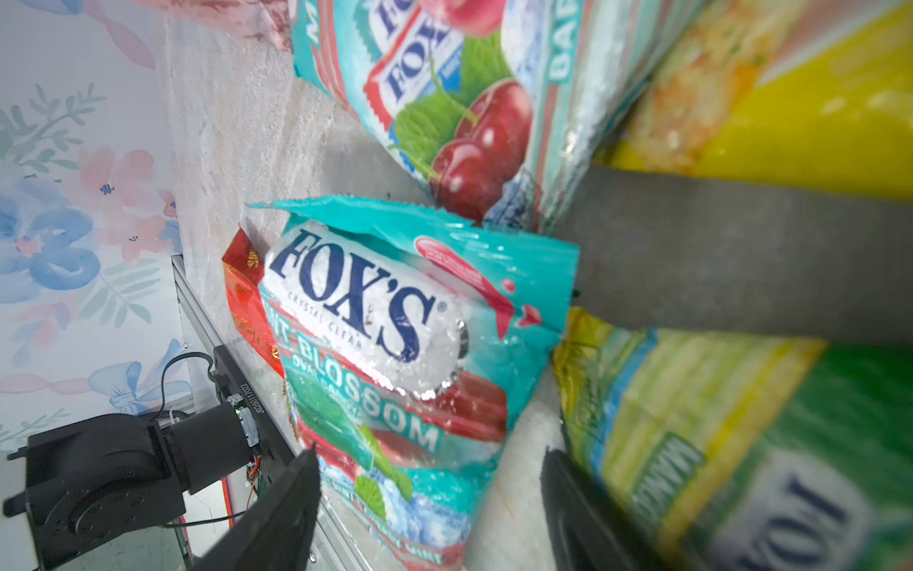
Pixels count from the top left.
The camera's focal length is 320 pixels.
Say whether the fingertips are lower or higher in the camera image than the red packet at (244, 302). lower
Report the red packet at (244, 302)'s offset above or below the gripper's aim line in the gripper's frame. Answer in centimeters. down: 2.3 centimeters
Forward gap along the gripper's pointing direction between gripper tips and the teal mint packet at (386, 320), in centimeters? 1.5 centimeters
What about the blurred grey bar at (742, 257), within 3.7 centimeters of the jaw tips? no
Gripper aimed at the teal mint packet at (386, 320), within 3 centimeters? no
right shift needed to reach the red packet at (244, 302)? no
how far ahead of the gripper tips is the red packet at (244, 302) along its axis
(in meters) 0.136 meters
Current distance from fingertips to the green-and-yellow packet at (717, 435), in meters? 0.069 meters
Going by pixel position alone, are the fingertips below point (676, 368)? yes
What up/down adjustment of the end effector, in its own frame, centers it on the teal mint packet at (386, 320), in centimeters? up: 3.8 centimeters
